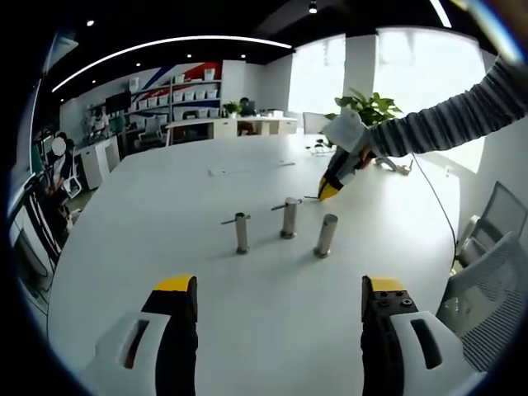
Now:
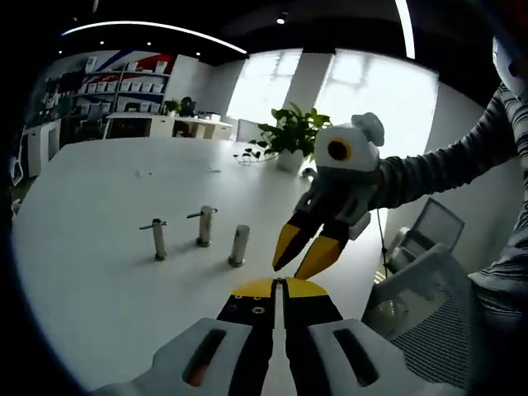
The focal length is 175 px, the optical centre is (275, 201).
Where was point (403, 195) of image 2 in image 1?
moved
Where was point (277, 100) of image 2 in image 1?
[335, 88]
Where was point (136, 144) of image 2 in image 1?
[203, 147]
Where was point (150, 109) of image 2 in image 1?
[209, 114]
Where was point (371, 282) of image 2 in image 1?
[447, 274]
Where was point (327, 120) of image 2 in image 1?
[392, 103]
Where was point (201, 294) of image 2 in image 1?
[285, 287]
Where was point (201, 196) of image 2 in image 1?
[279, 189]
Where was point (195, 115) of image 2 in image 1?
[257, 114]
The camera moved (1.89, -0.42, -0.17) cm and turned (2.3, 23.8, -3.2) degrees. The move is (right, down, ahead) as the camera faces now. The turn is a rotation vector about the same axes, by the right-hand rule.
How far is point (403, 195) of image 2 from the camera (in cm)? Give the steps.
In image 1: it moved, so can't triangulate
Depth by eye ≈ 23.5 cm
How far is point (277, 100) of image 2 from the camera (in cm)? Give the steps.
In image 1: (335, 88)
Lens distortion: too large to triangulate
Depth by eye ≈ 308.5 cm
